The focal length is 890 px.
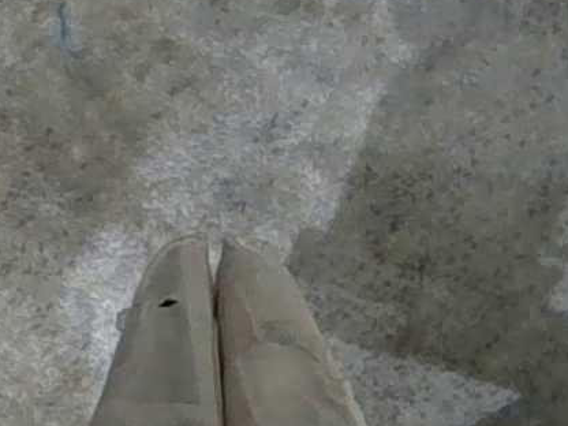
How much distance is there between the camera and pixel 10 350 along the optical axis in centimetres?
44.6

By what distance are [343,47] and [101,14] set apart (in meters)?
0.11

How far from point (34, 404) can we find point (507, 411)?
0.25m

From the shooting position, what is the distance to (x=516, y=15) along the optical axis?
16.78 inches

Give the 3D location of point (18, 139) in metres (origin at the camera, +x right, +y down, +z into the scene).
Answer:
(-0.128, -0.035, 0.414)

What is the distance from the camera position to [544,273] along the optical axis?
0.47m

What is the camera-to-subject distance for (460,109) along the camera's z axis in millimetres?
436

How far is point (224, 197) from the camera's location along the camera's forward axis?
0.43m

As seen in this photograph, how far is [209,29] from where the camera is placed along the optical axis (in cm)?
41.1

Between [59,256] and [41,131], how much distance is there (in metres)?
0.06

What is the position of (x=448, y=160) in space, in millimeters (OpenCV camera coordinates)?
(75, -24, 443)

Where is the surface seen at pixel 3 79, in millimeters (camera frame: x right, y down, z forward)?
(-132, -63, 405)

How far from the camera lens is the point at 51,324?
444 mm

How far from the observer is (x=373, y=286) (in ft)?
1.50

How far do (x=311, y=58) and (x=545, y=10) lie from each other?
10.3 centimetres

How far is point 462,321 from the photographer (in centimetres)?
47.0

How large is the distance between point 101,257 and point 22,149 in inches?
2.62

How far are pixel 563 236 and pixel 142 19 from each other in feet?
0.75
